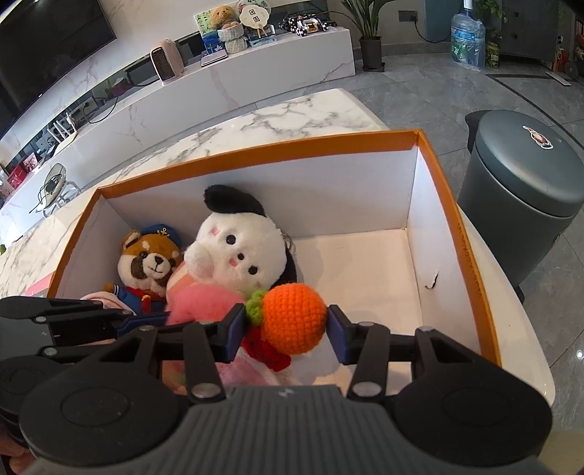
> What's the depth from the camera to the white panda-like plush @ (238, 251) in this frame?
19.4 centimeters
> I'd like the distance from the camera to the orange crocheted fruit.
12.2 centimeters
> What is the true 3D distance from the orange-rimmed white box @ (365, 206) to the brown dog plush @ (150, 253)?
20.0 centimeters
